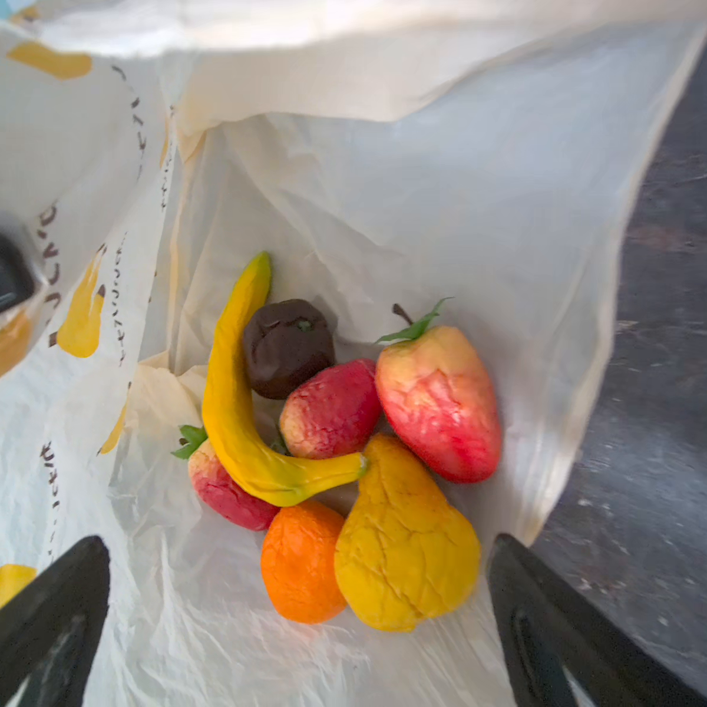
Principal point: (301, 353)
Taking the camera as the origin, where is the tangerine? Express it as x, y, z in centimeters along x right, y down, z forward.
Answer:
(0.2, 11.4, 22.0)
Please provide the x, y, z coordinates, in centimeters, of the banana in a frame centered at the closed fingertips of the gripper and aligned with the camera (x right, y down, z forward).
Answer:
(-4.2, -0.8, 15.0)
